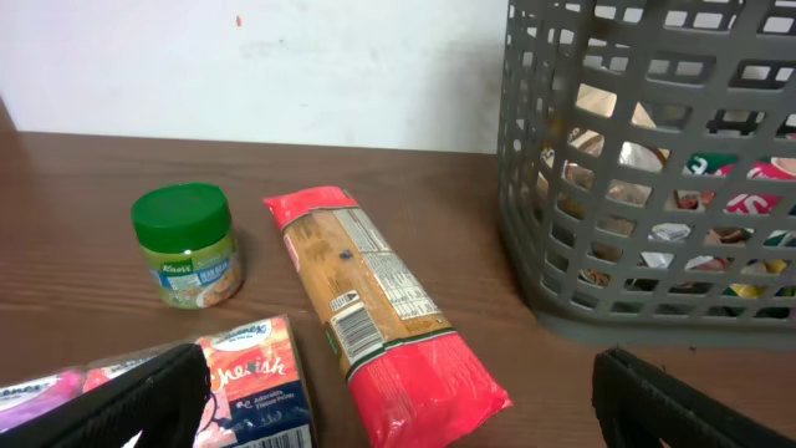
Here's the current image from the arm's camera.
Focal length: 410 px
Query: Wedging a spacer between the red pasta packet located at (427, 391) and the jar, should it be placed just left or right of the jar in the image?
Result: right
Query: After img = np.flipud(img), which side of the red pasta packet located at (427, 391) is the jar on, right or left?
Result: left
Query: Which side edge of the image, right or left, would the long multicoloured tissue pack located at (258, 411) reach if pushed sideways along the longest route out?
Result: right
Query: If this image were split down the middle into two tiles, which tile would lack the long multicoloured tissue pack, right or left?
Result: right
